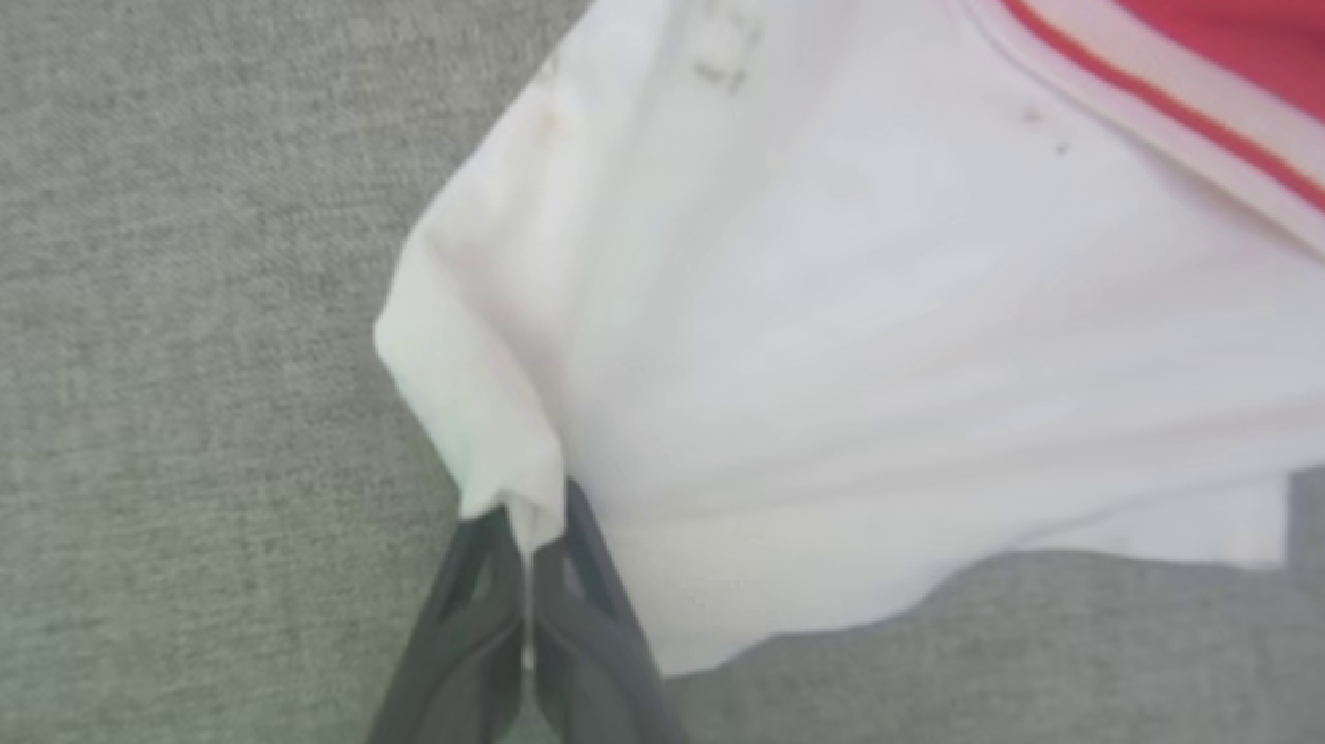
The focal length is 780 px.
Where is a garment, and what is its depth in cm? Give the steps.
Pixel: (841, 289)
Opposite edges: (581, 21), (1183, 560)
Span in pixels = sqrt((1183 - 581)^2 + (560 - 21)^2) = 808 px
Physical span: about 10.6 cm
Depth = focal length * physical span / span in pixels = 780 * 10.6 / 808 = 10.2 cm
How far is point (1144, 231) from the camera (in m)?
0.10
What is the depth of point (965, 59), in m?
0.10
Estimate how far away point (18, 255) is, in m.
0.10
